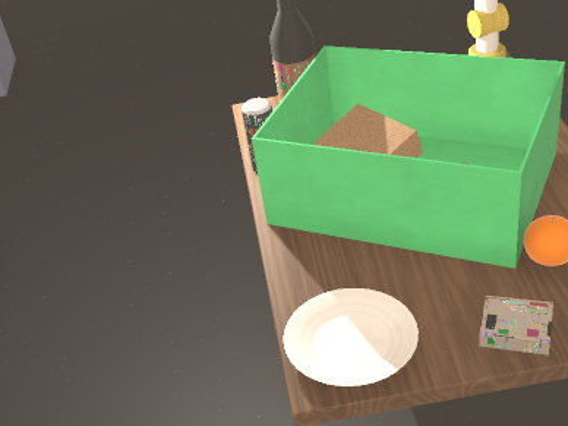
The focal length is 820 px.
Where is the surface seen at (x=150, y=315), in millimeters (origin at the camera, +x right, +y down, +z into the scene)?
(-379, 290, 2279)

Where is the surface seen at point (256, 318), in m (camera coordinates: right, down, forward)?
(-0.074, 0.288, 2.216)

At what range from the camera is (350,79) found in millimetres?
1487

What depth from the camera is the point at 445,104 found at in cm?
144.0

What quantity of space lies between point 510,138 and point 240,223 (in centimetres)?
125.0

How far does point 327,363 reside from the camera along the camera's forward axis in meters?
1.105

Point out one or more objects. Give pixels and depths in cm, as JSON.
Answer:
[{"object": "plate", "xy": [350, 337], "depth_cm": 113.8}, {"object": "box", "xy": [516, 325], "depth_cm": 108.9}]

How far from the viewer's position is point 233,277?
2.360 meters

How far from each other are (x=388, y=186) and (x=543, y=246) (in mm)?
229

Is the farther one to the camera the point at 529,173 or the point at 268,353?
the point at 268,353

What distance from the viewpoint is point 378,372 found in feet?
3.511

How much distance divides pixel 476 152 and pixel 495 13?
1.051 ft

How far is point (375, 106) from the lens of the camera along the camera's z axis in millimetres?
1500

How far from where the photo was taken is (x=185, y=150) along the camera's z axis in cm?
293.5

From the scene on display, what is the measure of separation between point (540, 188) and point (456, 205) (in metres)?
0.206

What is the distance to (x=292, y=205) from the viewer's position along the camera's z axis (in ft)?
4.322
